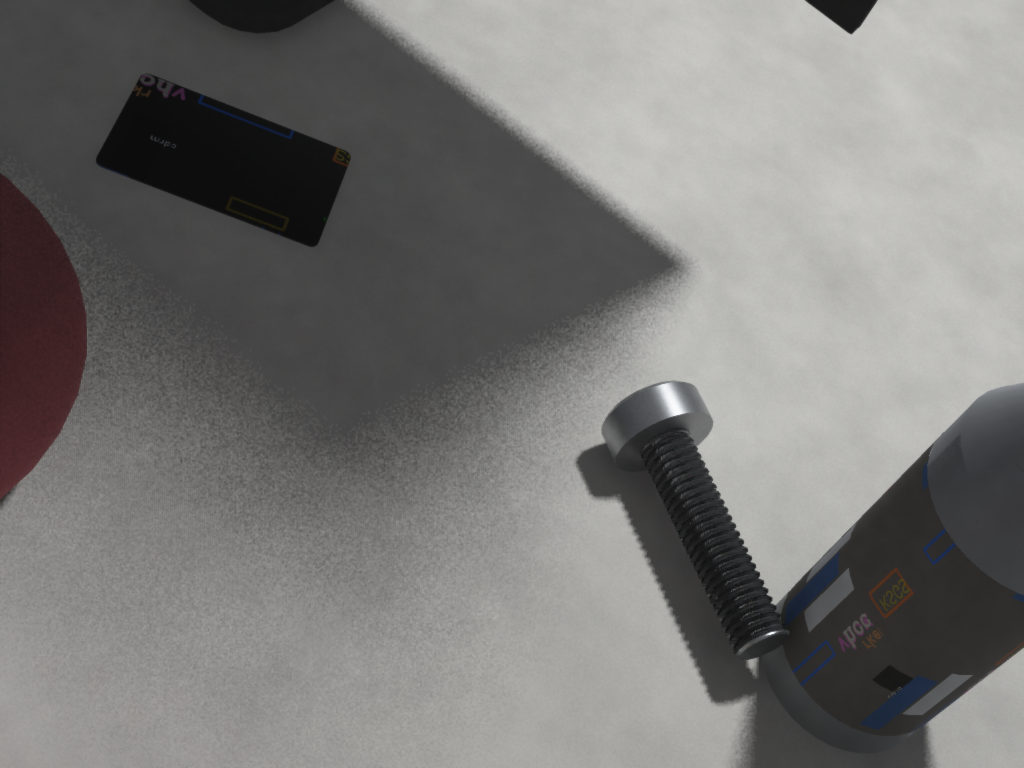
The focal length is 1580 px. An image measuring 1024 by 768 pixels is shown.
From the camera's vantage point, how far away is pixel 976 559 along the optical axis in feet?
1.477

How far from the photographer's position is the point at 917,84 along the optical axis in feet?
2.553

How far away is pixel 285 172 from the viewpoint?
1.975 feet

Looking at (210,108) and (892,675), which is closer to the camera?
(892,675)

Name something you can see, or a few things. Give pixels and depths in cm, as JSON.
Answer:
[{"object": "card", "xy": [225, 159], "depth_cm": 59.6}]

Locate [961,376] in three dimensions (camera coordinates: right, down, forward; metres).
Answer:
(0.189, -0.003, 0.664)

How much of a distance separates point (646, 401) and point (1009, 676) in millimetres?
171

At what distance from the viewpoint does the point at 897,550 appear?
1.558ft

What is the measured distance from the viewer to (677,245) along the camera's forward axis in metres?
0.653

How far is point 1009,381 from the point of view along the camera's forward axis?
26.47 inches

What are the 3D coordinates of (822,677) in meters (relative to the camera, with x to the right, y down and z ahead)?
(0.102, 0.096, 0.516)

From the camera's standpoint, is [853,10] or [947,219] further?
[947,219]

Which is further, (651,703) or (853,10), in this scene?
(853,10)

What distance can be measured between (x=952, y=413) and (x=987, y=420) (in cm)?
20.4

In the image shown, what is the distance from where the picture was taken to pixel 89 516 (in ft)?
1.612

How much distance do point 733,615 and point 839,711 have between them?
0.046m

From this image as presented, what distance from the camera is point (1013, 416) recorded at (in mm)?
443

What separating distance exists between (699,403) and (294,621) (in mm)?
162
